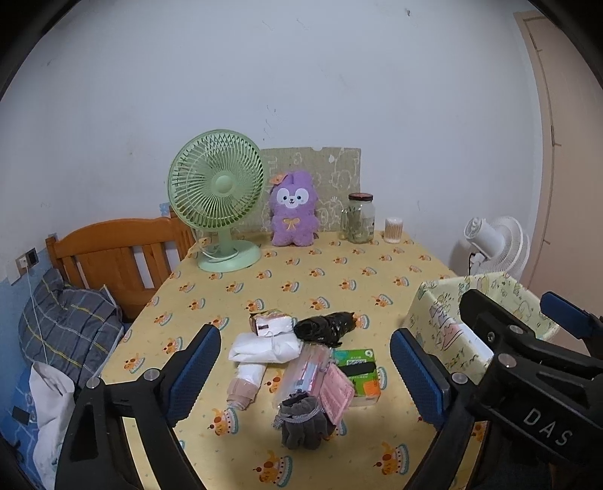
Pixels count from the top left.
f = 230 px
What's the camera's distance to point column 365, row 272, in cm? Answer in a sentence.
Answer:
Measured from the camera, point column 365, row 272 is 51 cm away.
how about point column 311, row 363, is it farther than 55 cm from the camera
Reply YES or NO.
Answer:
NO
Which one is more distant from the lens: point column 194, row 431 or point column 260, row 84? Answer in a sentence.
Answer:
As for point column 194, row 431 and point column 260, row 84, the farther away is point column 260, row 84.
Which sits further from the lens, point column 191, row 120 or point column 359, row 356? Answer in a sentence.
Answer:
From the camera's viewpoint, the farther of point column 359, row 356 and point column 191, row 120 is point column 191, row 120.
what's the real distance point column 260, row 84 to point column 359, row 356
[cm] Answer in a sentence.
Answer:
The 3D distance between point column 260, row 84 and point column 359, row 356 comes to 74 cm.
Please report the distance between the lens and point column 320, row 366. [cm] Answer in a sentence.
Answer:
Measured from the camera, point column 320, row 366 is 26 cm away.
